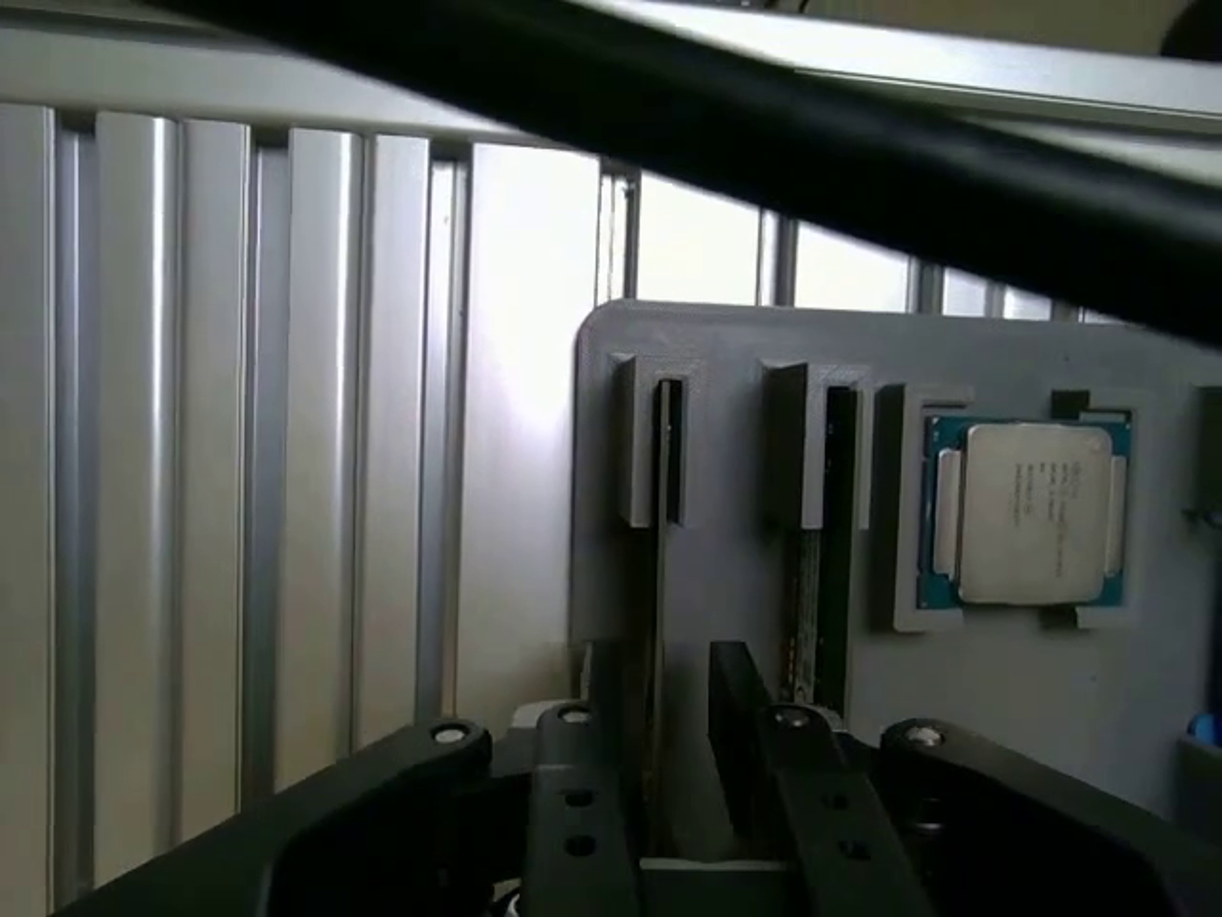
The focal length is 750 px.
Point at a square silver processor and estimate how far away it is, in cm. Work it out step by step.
Position in the image: (1037, 478)
Endpoints: (1030, 604), (1040, 425)
Size in pixels = √((1040 - 1030)² + (604 - 425)²) = 179 px
Actual size ≈ 4.2 cm
Distance from the camera = focal length × actual size / size in pixels = 750 × 4.2 / 179 = 17.6 cm
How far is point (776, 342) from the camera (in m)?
0.18
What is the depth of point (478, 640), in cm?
17.8
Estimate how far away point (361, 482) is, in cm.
17.3
